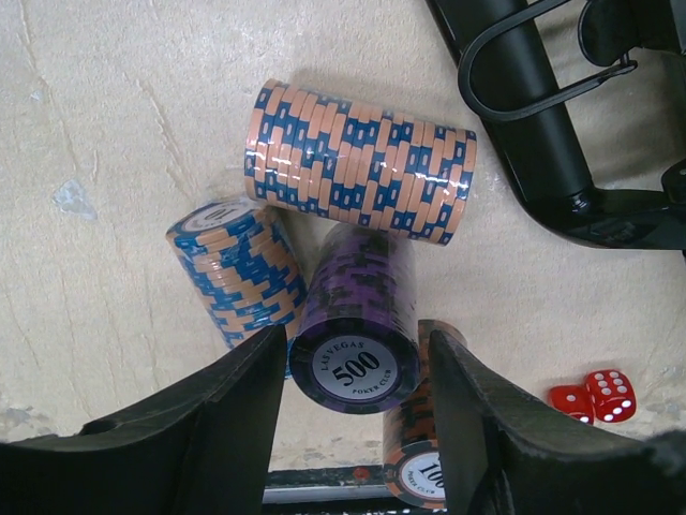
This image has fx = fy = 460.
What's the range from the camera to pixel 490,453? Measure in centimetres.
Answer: 6.8 cm
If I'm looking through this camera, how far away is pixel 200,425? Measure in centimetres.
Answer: 7.9 cm
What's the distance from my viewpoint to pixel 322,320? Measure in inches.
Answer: 5.2 in
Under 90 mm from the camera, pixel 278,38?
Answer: No
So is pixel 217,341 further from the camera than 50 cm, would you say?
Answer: No
